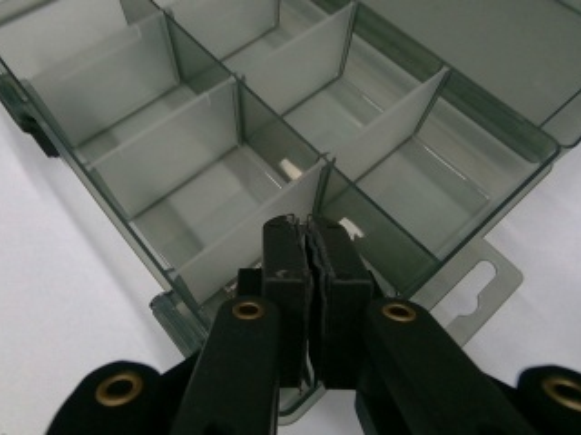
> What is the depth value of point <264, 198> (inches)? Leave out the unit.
6.7
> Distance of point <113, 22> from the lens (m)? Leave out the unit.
0.194
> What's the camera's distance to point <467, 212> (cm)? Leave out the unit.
17.1
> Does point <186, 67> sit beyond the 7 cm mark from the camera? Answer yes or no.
Yes
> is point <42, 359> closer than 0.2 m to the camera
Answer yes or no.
Yes
